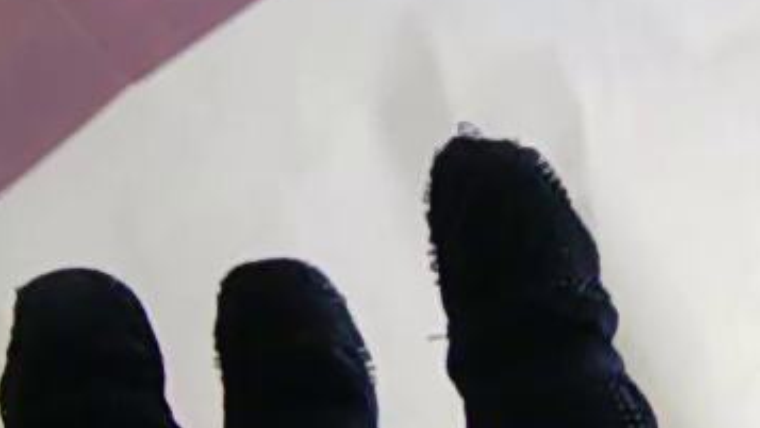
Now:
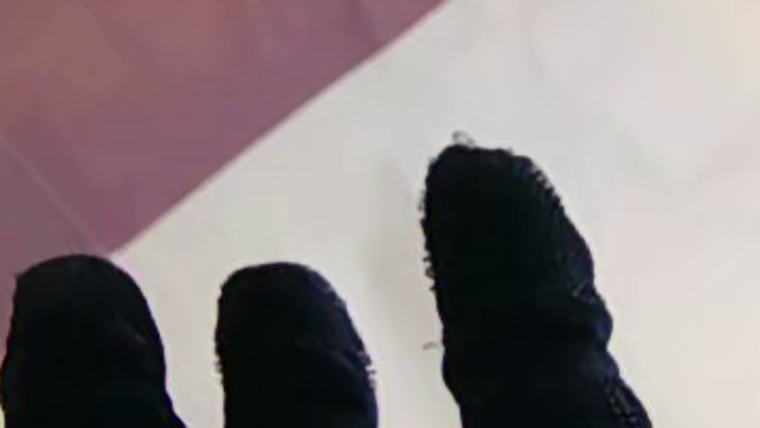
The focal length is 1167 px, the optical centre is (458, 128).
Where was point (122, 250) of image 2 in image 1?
[140, 84]
